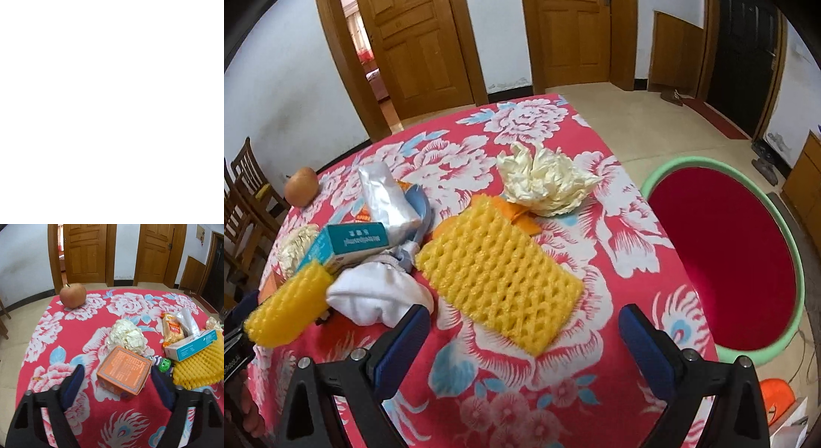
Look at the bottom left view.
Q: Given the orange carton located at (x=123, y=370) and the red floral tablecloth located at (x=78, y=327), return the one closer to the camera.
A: The orange carton.
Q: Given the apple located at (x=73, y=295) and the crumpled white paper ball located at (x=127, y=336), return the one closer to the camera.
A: The crumpled white paper ball.
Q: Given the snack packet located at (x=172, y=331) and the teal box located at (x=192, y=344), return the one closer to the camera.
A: The teal box.
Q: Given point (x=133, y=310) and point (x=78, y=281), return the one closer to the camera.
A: Point (x=133, y=310).
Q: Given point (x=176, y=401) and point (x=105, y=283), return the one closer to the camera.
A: Point (x=176, y=401).
